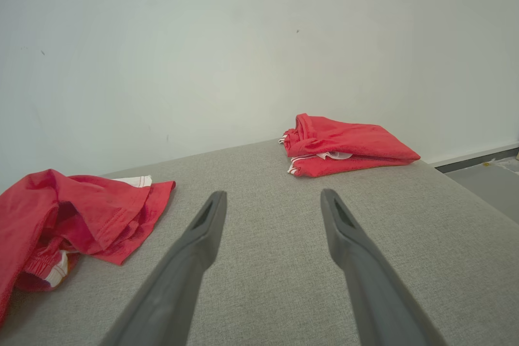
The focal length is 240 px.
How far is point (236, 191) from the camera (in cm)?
34.8
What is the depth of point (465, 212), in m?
0.28
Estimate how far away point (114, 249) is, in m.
0.26
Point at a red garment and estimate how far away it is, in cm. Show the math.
Location: (58, 216)
Opposite edges: (25, 177), (74, 264)
Apparent size = sqrt((74 - 25)^2 + (264 - 177)^2) = 100 px
Physical size: about 10.8 cm
Depth = focal length * physical size / apparent size = 240 * 10.8 / 100 = 25.9 cm
